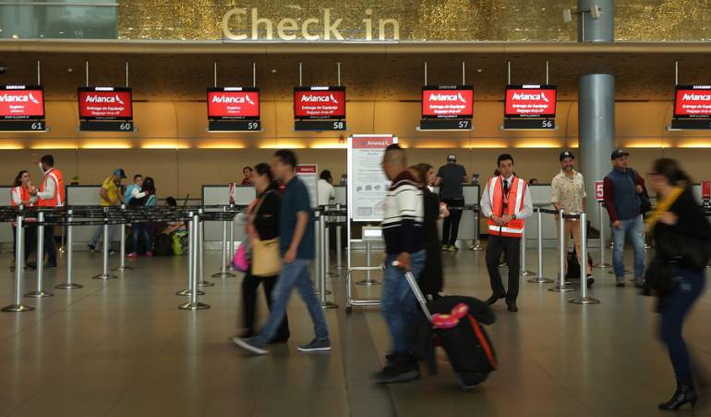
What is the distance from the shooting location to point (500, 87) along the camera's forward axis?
64.4ft

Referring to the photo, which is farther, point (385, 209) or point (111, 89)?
point (111, 89)

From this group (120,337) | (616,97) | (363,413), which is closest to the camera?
(363,413)

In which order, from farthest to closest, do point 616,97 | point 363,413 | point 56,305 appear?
point 616,97, point 56,305, point 363,413

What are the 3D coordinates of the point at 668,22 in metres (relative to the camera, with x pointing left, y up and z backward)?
(-5.88, 3.48, -15.84)

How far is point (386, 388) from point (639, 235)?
6.29 m

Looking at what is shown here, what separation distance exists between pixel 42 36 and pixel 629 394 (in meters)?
12.7

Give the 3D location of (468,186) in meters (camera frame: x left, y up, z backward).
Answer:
(-2.51, 0.49, -18.70)

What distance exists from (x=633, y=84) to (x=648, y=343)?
13.6 metres

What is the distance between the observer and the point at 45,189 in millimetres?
13281

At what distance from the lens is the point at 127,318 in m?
8.55

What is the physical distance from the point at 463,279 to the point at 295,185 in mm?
6007

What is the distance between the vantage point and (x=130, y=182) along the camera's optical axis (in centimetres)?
2128

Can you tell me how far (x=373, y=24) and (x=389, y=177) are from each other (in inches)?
397

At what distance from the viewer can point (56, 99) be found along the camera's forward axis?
2108 centimetres

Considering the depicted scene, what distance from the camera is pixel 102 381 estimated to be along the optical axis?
226 inches

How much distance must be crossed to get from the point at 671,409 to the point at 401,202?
216 centimetres

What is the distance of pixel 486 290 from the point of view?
1079 cm

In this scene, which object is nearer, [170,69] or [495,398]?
[495,398]

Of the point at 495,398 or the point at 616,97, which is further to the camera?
the point at 616,97

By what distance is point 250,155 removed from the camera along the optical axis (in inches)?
845

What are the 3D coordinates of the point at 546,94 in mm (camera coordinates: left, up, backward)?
(-3700, 2204, -16375)

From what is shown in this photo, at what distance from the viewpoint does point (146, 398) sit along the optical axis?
525cm
